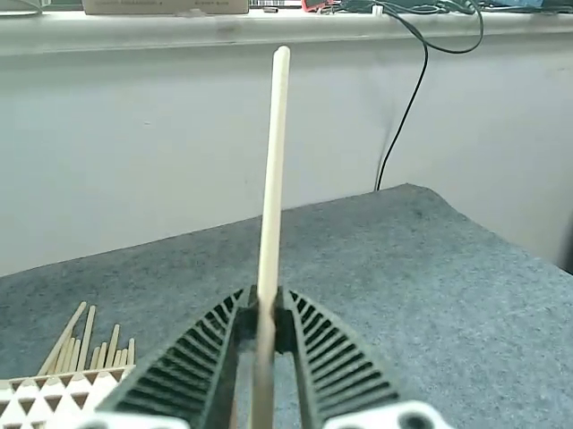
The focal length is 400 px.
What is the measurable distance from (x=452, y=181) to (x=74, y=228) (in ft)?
2.07

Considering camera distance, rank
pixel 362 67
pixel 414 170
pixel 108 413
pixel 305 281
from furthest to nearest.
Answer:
pixel 414 170 > pixel 362 67 > pixel 305 281 > pixel 108 413

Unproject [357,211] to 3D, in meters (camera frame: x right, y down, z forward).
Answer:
(0.096, -0.006, 0.630)

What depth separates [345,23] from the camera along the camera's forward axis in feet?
1.73

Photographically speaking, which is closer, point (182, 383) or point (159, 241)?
point (182, 383)

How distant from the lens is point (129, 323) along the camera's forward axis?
400 mm

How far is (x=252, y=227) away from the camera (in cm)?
57.1

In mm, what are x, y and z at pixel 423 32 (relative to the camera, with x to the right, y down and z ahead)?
(183, -265, 588)

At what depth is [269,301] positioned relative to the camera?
12.7 centimetres

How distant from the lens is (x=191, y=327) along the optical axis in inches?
4.13

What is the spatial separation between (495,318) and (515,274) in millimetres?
97

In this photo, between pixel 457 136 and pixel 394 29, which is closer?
pixel 394 29

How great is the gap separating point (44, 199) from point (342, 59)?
41.3cm

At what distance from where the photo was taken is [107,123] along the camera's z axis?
461mm

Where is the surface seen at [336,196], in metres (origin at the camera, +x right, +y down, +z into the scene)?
(0.065, -0.031, 0.658)

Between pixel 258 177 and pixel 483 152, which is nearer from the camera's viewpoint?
pixel 258 177

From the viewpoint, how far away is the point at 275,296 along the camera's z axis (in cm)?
12.8

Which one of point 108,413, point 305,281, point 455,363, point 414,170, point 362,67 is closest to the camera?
point 108,413

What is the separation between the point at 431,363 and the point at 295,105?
1.185 ft

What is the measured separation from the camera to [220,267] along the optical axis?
485mm

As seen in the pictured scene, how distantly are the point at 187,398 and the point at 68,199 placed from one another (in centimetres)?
46.9

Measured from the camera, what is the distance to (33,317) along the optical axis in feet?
1.33

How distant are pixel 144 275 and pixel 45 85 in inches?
8.92
